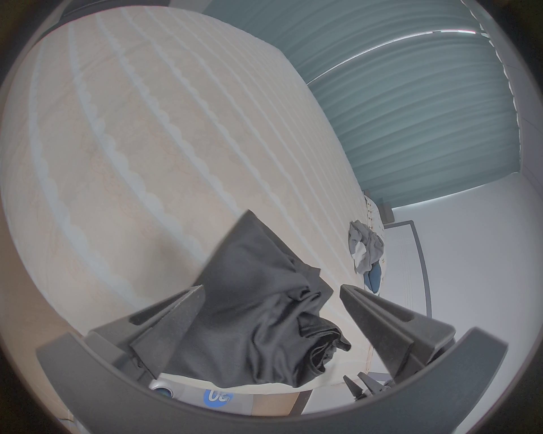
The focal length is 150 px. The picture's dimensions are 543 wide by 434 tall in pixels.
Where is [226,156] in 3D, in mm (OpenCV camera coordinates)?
(-65, -90, 205)

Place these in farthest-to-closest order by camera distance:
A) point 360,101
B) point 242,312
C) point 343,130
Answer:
1. point 343,130
2. point 360,101
3. point 242,312

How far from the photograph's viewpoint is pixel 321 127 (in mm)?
697

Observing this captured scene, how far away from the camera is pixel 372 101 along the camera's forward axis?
0.916 m

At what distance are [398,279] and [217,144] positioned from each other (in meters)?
1.490

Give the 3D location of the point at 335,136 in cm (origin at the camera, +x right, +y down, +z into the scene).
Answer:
(48.4, -60.4, 95.7)

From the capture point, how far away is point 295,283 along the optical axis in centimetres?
19.8

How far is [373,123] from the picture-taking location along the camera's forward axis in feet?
3.429

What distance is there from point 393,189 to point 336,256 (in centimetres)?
162.4

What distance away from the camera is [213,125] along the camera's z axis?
7.76 inches

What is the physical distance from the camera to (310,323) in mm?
195

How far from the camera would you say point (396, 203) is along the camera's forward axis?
1.477 m

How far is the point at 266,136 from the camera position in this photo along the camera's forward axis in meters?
0.288

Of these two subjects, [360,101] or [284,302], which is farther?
[360,101]

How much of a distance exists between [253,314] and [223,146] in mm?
229

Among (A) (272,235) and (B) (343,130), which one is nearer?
(A) (272,235)

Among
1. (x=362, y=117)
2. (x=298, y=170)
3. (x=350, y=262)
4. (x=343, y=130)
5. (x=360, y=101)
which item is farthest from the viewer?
(x=343, y=130)

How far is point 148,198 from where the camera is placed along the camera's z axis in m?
0.120

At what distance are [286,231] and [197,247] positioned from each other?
162mm

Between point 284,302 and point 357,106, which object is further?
point 357,106

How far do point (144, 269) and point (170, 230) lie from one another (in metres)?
0.046

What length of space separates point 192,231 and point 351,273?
0.595 m

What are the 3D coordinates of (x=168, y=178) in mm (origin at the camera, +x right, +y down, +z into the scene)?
(-112, -43, 140)
